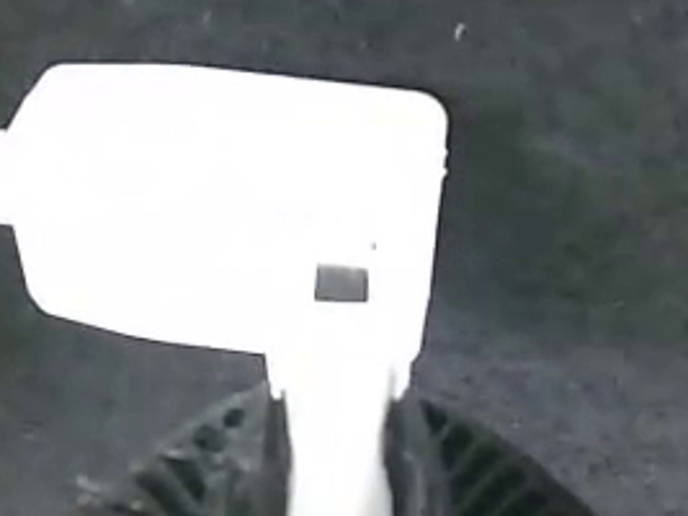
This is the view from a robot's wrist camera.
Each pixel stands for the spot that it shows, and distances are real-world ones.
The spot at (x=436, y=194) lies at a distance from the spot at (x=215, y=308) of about 2.9 cm.
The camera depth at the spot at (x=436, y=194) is 13.5 cm.
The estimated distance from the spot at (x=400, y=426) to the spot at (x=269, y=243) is 2.5 cm.
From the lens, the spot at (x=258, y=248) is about 13.0 cm away.
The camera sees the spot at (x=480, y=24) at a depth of 12.9 cm.
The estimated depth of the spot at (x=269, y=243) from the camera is 12.9 cm.
